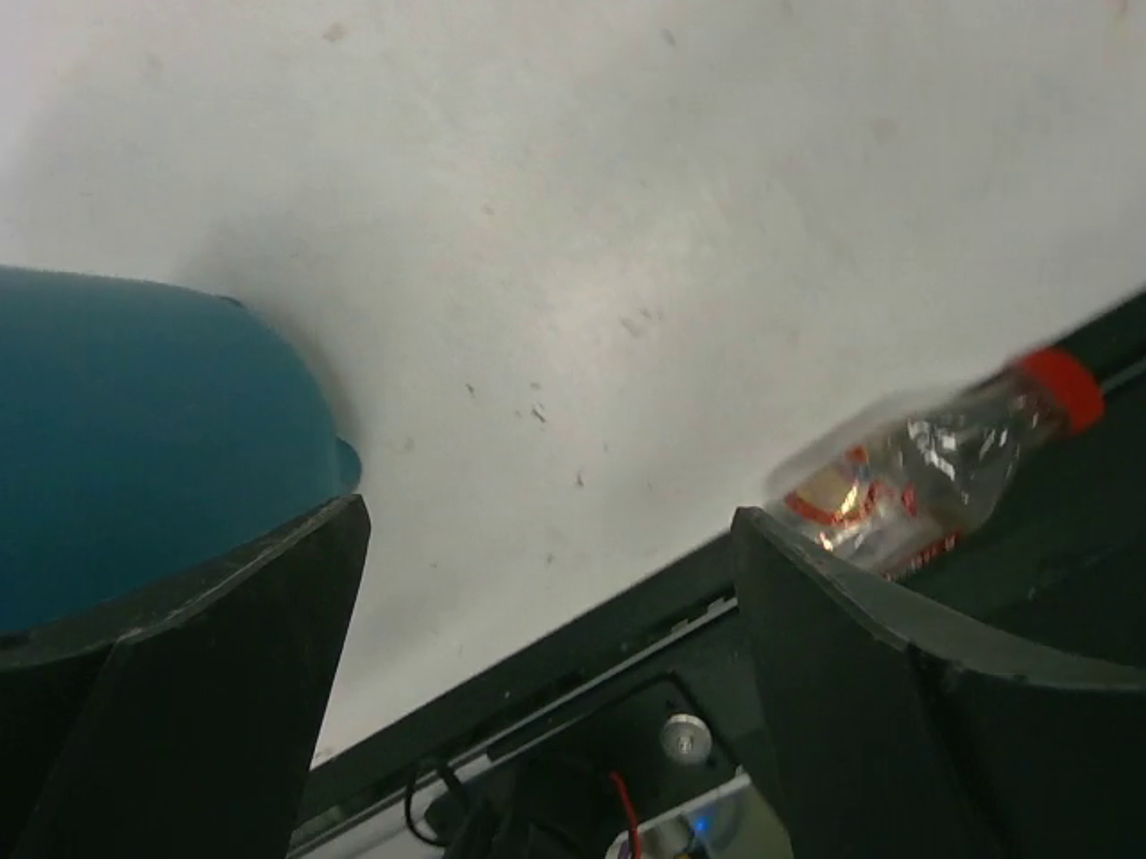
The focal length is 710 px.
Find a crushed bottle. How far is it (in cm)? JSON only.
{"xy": [914, 475], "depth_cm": 30.7}
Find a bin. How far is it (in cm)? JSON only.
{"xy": [144, 430], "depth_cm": 27.4}
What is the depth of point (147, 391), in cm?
28.5
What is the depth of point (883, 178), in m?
0.321
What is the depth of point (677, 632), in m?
0.391
